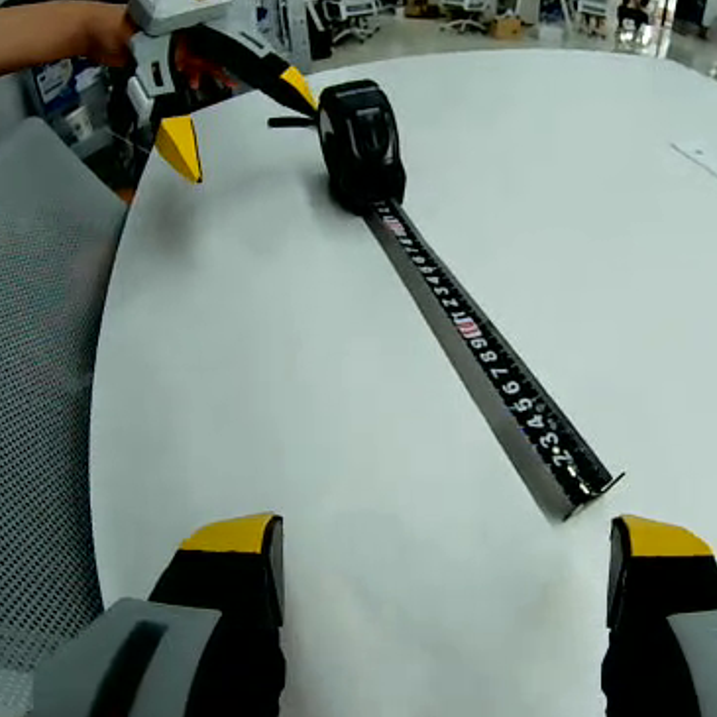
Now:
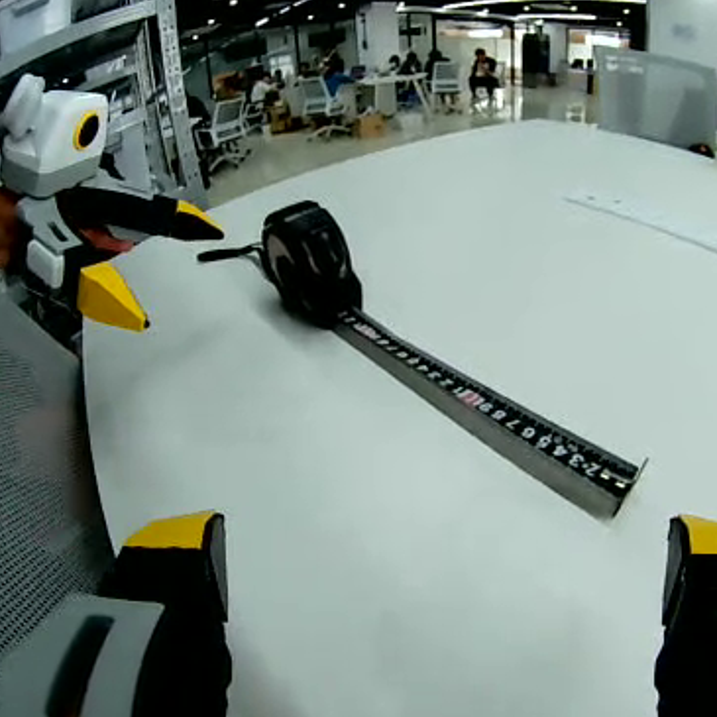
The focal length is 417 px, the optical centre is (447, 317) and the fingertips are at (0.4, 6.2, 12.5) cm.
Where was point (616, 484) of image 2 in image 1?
[580, 486]
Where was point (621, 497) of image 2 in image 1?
[578, 505]
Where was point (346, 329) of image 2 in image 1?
[376, 219]
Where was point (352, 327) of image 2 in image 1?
[382, 218]
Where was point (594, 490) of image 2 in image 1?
[552, 483]
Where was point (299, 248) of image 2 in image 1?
[343, 126]
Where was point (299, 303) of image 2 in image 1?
[336, 183]
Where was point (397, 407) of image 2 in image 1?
[397, 317]
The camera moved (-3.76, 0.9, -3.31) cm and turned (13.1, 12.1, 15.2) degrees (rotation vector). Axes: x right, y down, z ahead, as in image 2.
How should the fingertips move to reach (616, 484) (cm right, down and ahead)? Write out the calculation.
Match in image 1: (580, 486)
Lens distortion: too large to triangulate
Depth ≈ 17.3 cm
Right of the camera ≈ 7.9 cm
Down from the camera ≈ 7.8 cm
Offset = (right, down, depth) - fingertips = (7.9, 7.8, 17.3) - (0.4, 6.2, 12.5) = (7.5, 1.6, 4.8) cm
Between the fingers? no
